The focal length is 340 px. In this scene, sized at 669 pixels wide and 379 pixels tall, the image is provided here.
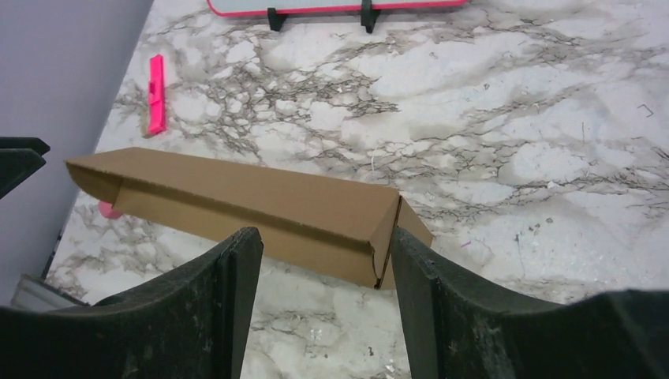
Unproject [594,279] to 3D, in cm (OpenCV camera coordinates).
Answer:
(24.2, 8.3, 31.7)

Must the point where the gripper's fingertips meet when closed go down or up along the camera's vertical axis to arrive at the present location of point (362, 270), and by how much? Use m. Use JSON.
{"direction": "down", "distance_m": 0.030}

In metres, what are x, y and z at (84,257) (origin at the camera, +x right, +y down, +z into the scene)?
(-0.427, 0.111, 0.573)

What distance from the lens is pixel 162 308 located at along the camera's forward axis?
0.07m

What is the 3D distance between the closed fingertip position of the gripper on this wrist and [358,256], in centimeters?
7.5

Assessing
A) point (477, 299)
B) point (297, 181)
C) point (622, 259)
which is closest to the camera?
point (477, 299)

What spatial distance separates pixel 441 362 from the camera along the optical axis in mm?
76

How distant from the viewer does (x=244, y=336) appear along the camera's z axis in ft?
0.40

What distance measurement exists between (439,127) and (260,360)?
355 millimetres

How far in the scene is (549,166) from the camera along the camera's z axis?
0.35 meters

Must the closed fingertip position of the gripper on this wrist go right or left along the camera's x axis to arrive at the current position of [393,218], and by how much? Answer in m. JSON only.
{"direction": "right", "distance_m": 0.041}

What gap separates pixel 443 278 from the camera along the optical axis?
0.09 meters

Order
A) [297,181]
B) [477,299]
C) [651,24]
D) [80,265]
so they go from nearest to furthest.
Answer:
[477,299], [297,181], [651,24], [80,265]

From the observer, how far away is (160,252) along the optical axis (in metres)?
0.51

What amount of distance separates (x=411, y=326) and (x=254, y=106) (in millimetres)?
467

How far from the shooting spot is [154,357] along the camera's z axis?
0.206 feet

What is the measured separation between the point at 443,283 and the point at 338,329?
0.34m

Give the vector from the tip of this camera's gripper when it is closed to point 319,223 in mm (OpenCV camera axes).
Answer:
(-4, -1, 49)

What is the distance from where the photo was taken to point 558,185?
34.6 centimetres

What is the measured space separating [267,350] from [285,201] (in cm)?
27.2

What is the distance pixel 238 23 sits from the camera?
0.57m

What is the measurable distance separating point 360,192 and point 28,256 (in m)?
0.70

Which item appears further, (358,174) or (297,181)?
(358,174)

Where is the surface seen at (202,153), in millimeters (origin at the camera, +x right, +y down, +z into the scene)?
(-208, -59, 530)

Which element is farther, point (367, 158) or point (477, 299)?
point (367, 158)

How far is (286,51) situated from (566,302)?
47.6 cm

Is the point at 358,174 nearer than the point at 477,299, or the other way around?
the point at 477,299
